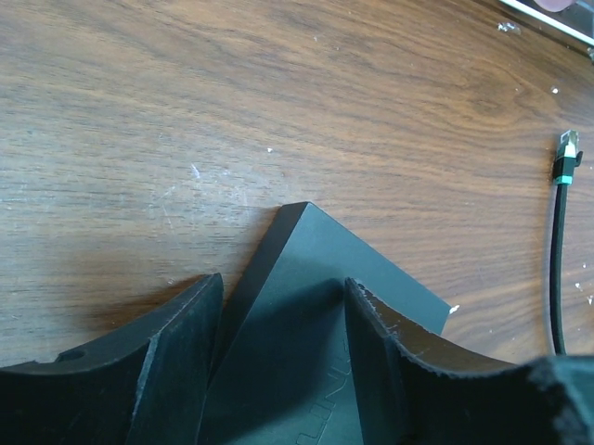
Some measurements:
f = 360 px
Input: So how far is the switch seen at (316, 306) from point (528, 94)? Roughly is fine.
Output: Roughly 24 centimetres.
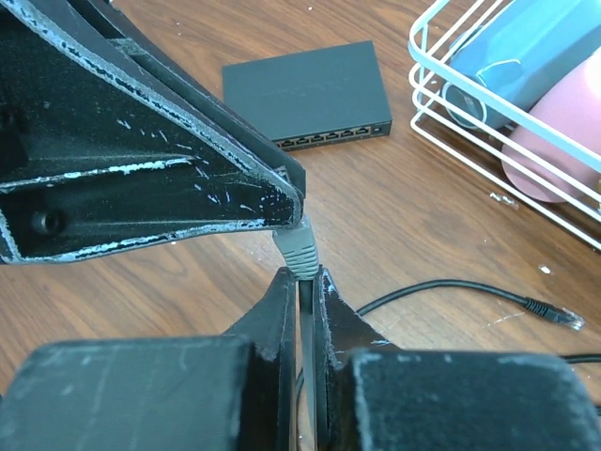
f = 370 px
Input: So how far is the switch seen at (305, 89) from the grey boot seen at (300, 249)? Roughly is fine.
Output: Roughly 28 centimetres.
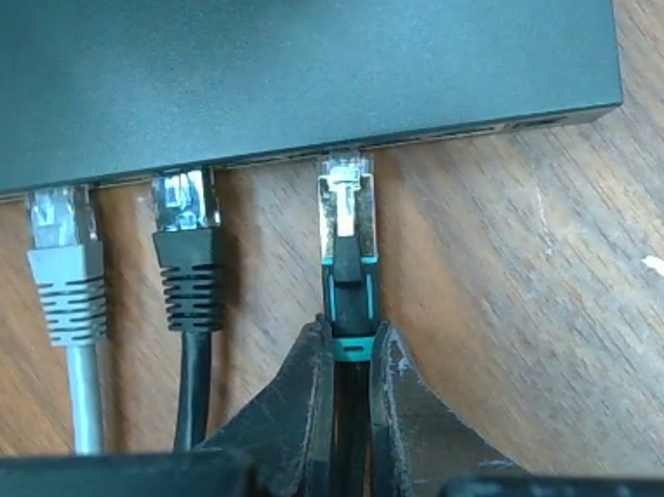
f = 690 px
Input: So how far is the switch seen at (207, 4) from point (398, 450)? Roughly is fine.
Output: Roughly 9 centimetres.
